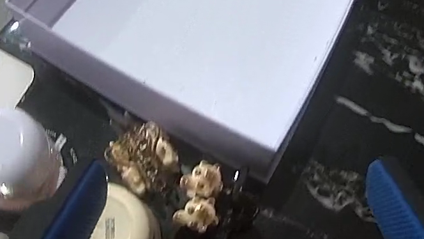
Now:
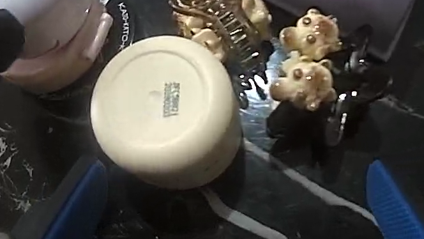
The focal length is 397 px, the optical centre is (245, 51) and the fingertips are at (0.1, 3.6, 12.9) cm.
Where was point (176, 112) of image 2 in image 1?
[113, 237]
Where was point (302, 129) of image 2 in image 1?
out of view
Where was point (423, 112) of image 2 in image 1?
[296, 219]
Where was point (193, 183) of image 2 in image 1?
out of view
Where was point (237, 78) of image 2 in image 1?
[156, 200]
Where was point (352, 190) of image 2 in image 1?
out of view
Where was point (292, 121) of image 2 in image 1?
[193, 235]
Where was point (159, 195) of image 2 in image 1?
out of view
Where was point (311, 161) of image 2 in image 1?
out of view
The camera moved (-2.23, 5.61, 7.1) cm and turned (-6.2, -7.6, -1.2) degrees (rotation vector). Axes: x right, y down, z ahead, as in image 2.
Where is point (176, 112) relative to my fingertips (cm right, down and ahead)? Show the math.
In image 1: (113, 237)
Lens distortion: too large to triangulate
Estimated depth ≈ 13.4 cm
Right of the camera = (x − centre x) × depth ÷ focal length = (176 − 245) × 13.4 ÷ 397 = -2.3 cm
Down from the camera = (y − centre y) × depth ÷ focal length = (112 − 51) × 13.4 ÷ 397 = 2.1 cm
Offset = (right, down, depth) − fingertips = (-2.3, 2.1, 13.4) − (0.1, 3.6, 12.9) = (-2.4, -1.5, 0.5) cm
If I closed now, would that point be between the fingertips? maybe
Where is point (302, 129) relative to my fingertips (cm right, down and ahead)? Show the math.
In image 1: out of view, so can't triangulate
Estimated depth ≈ 17.6 cm
Right of the camera = (x − centre x) × depth ÷ focal length = (302 − 245) × 17.6 ÷ 397 = 2.5 cm
Down from the camera = (y − centre y) × depth ÷ focal length = (129 − 51) × 17.6 ÷ 397 = 3.5 cm
Offset = (right, down, depth) − fingertips = (2.5, 3.5, 17.6) − (0.1, 3.6, 12.9) = (2.4, -0.1, 4.7) cm
If I closed now, would that point be between the fingertips? no
